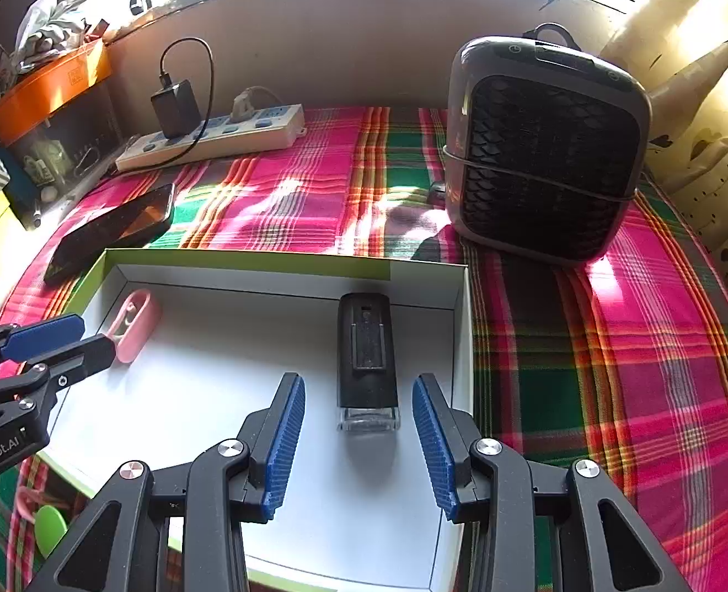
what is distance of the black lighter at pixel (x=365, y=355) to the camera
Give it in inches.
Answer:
5.8 in or so.
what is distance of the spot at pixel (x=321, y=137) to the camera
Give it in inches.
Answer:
13.4 in or so.
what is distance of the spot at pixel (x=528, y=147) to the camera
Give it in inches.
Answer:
5.8 in or so.
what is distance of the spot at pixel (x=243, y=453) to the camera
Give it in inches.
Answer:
2.9 in or so.
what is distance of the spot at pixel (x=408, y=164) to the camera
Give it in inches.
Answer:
11.4 in or so.
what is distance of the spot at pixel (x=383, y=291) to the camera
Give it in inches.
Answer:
7.0 in or so.
